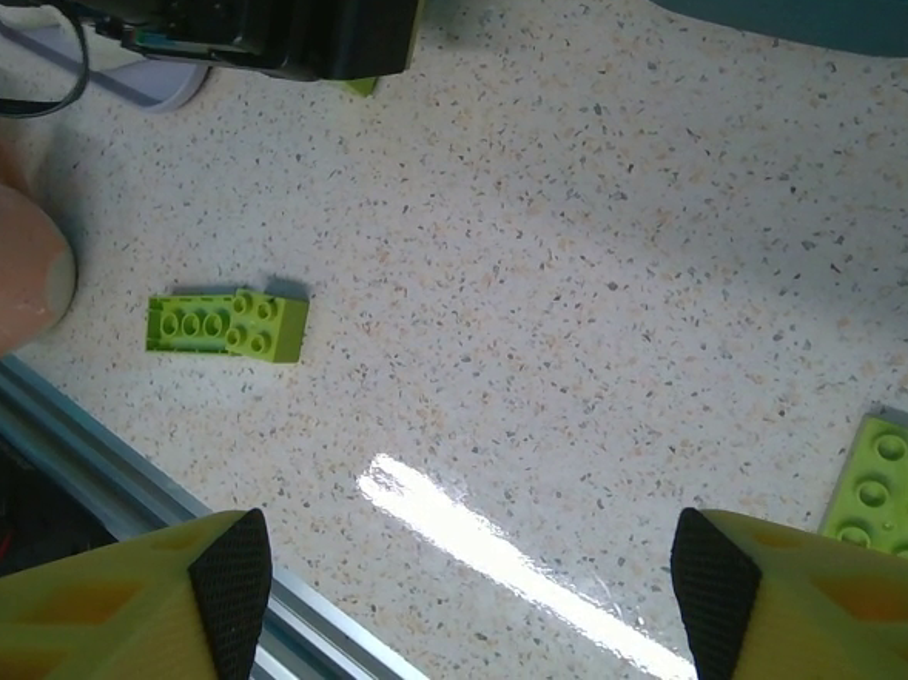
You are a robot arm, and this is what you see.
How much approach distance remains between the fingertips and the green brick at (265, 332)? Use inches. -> 7.4 inches
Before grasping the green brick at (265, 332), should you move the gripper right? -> No
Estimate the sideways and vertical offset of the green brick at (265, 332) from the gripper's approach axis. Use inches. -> 3.8 inches left, then 2.5 inches down
